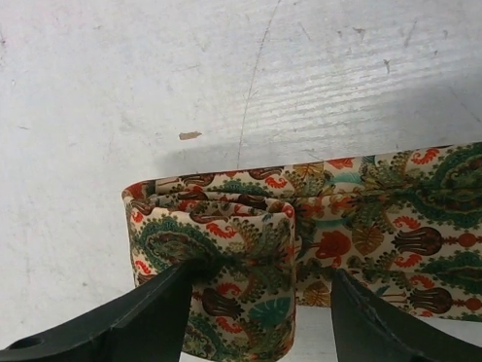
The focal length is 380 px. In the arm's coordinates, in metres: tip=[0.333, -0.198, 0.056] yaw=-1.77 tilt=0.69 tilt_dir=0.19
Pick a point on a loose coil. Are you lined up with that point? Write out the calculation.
Loose coil: pixel (240, 286)
Going straight down, the gripper lands at: (259, 275)
Offset right in the picture ≈ -0.002 m
Offset up in the picture ≈ 0.001 m
Picture right, in the arm's axes = (cos(yaw), sin(yaw)) = (cos(-1.77), sin(-1.77)) = (-0.198, -0.980)
Picture up, in the arm's axes = (-sin(yaw), cos(yaw)) = (0.980, -0.198)
Move = offset right × picture right + offset up × picture up = -0.002 × (-0.198, -0.980) + 0.001 × (0.980, -0.198) = (0.001, 0.002) m
Goal = tip + move = (0.333, -0.198) + (0.001, 0.002) = (0.334, -0.196) m
Distance to move = √(0.001² + 0.002²) = 0.002 m
Lined up (within 0.02 m)? 0.002 < 0.02, so yes
